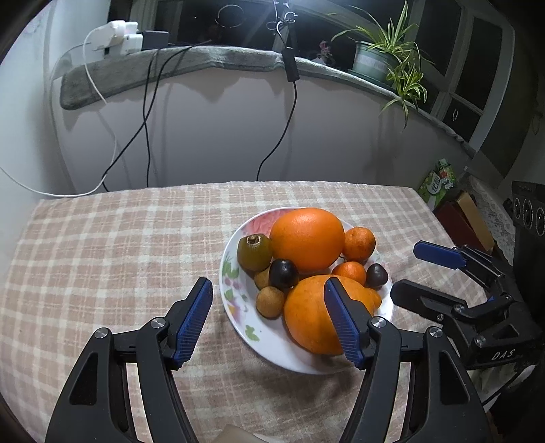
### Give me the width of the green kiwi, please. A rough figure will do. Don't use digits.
Three centimetres

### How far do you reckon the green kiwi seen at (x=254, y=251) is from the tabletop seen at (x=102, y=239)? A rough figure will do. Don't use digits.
Nineteen centimetres

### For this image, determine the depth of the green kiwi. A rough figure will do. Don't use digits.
Seventeen centimetres

